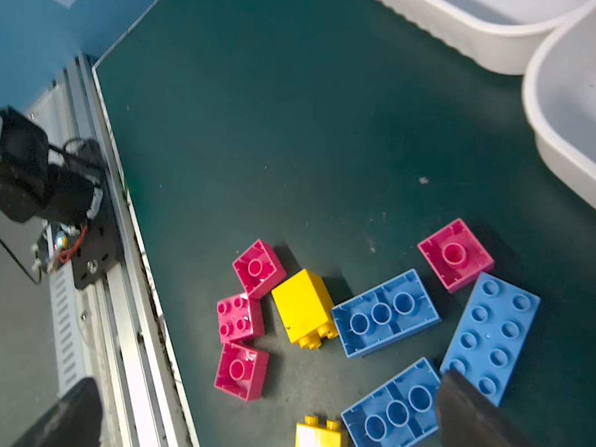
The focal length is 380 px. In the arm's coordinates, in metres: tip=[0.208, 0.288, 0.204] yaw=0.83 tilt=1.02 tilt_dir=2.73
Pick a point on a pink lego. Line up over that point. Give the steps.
Pink lego: at (458, 258)
Spot straight below the gripper: (388, 387)
Offset right in the image ≈ 0.055 m
Offset up in the image ≈ 0.070 m
Image right, in the arm's axes = (cos(yaw), sin(yaw)) = (cos(0.83), sin(0.83)) = (0.675, 0.738)
Image up, in the arm's axes = (-sin(yaw), cos(yaw)) = (-0.738, 0.675)
Move = offset right · image right + offset up · image up = 0.055 · (0.675, 0.738) + 0.070 · (-0.738, 0.675) = (-0.015, 0.088) m
Goal = tip + move = (0.208, 0.288) + (-0.015, 0.088) = (0.193, 0.376) m
Length of the move = √((-0.015)² + 0.088²) = 0.089 m
Lined up before moving (within 0.02 m)? 0.089 ≥ 0.02, so no
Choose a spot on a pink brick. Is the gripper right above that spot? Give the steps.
Pink brick: at (241, 370)
Spot straight below the gripper: (388, 387)
Offset right in the image ≈ -0.111 m
Offset up in the image ≈ 0.011 m
Image right, in the arm's axes = (cos(yaw), sin(yaw)) = (cos(0.83), sin(0.83)) = (0.675, 0.738)
Image up, in the arm's axes = (-sin(yaw), cos(yaw)) = (-0.738, 0.675)
Move = offset right · image right + offset up · image up = -0.111 · (0.675, 0.738) + 0.011 · (-0.738, 0.675) = (-0.083, -0.074) m
Goal = tip + move = (0.208, 0.288) + (-0.083, -0.074) = (0.125, 0.214) m
Length of the move = √((-0.083)² + (-0.074)²) = 0.111 m
Lined up (within 0.02 m)? 0.111 ≥ 0.02, so no
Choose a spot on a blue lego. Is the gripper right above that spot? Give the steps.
Blue lego: at (499, 314)
Spot straight below the gripper: (388, 387)
Offset right in the image ≈ 0.070 m
Offset up in the image ≈ 0.035 m
Image right, in the arm's axes = (cos(yaw), sin(yaw)) = (cos(0.83), sin(0.83)) = (0.675, 0.738)
Image up, in the arm's axes = (-sin(yaw), cos(yaw)) = (-0.738, 0.675)
Move = offset right · image right + offset up · image up = 0.070 · (0.675, 0.738) + 0.035 · (-0.738, 0.675) = (0.021, 0.075) m
Goal = tip + move = (0.208, 0.288) + (0.021, 0.075) = (0.229, 0.363) m
Length of the move = √(0.021² + 0.075²) = 0.078 m
Lined up (within 0.02 m)? 0.078 ≥ 0.02, so no
